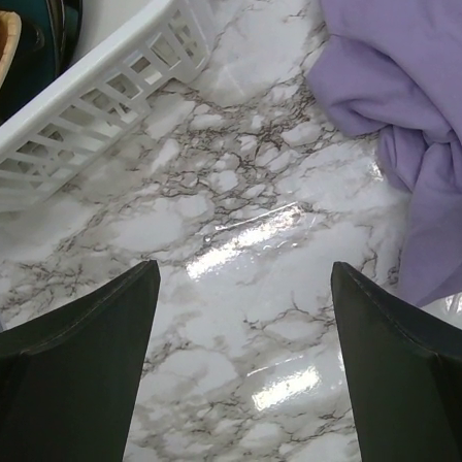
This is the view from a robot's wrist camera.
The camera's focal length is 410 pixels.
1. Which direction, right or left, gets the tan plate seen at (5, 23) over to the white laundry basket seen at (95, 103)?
right
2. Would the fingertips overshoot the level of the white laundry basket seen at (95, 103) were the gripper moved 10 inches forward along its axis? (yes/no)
yes
